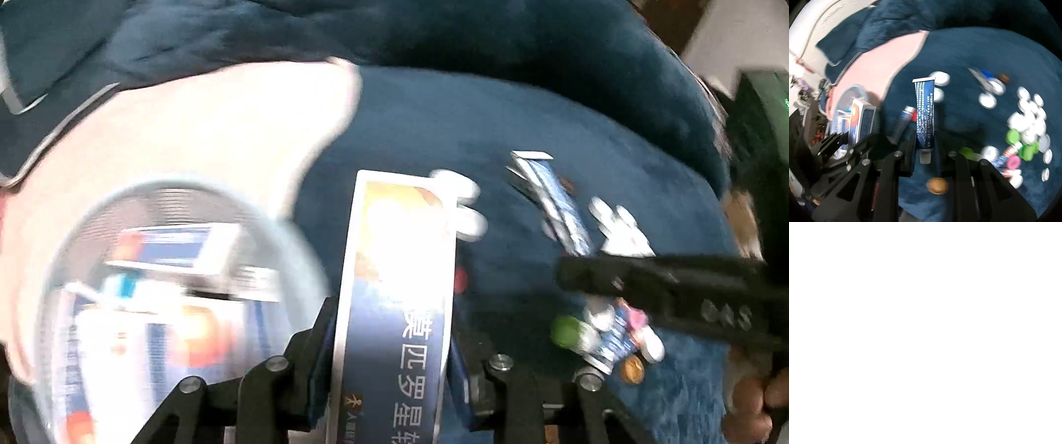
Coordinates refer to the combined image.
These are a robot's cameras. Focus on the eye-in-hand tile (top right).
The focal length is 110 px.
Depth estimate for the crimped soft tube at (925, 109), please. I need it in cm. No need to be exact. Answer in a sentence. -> In camera coordinates, the crimped soft tube at (925, 109) has a depth of 12 cm.
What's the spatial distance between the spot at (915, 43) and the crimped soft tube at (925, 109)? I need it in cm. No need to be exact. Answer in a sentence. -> Measured point to point, the spot at (915, 43) and the crimped soft tube at (925, 109) are 33 cm apart.
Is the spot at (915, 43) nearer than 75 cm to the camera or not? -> Yes
